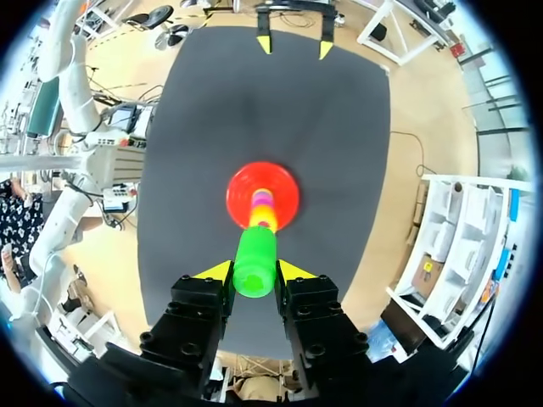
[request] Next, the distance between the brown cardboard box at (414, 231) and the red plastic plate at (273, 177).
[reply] 1565 mm
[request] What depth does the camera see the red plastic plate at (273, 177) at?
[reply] 407 mm
